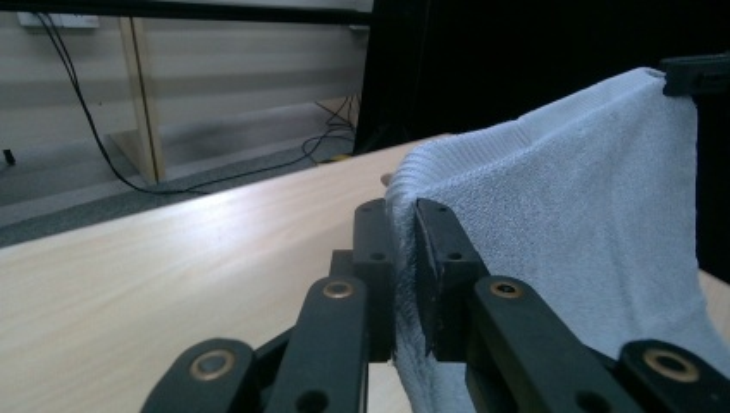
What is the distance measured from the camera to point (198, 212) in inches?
17.05

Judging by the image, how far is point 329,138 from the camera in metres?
2.133

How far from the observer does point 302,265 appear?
0.397 m

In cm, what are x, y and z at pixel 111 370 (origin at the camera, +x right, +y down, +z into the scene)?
(-19.0, 12.2, 27.6)

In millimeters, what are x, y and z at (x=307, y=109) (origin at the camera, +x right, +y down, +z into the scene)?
(-371, -626, 2393)

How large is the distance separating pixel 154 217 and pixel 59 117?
1.062 m

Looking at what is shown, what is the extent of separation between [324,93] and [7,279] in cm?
169.1

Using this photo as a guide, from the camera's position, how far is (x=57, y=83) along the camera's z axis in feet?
3.597

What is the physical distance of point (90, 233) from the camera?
14.86 inches

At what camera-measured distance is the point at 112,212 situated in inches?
51.32

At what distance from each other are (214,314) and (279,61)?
1.487 meters

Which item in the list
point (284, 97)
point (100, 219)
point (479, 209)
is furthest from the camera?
point (284, 97)

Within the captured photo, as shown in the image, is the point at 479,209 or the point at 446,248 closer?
the point at 446,248

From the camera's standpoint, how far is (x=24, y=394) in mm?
254

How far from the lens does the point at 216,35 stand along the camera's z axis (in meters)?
1.363

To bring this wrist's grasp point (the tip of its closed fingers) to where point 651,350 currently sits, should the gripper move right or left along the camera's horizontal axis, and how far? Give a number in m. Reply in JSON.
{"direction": "right", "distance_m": 0.032}

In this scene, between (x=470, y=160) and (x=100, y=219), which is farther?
(x=100, y=219)

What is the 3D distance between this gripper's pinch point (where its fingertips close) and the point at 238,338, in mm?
256

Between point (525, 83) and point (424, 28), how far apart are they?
1.496 feet

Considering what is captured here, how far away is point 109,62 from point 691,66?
1409mm

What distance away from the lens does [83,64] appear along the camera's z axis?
43.90 inches

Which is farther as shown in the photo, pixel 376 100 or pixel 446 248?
pixel 376 100

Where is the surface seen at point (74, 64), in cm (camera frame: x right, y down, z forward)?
(-86.3, -42.4, 110.2)

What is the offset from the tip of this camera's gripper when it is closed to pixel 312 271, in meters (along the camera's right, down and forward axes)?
(-0.065, 0.060, 0.280)

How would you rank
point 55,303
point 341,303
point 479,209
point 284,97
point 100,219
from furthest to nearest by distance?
point 284,97 → point 100,219 → point 55,303 → point 479,209 → point 341,303

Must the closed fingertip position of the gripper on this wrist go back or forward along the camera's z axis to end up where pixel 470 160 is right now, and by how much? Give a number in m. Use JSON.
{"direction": "forward", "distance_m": 0.049}

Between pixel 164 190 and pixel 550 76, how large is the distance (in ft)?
4.731
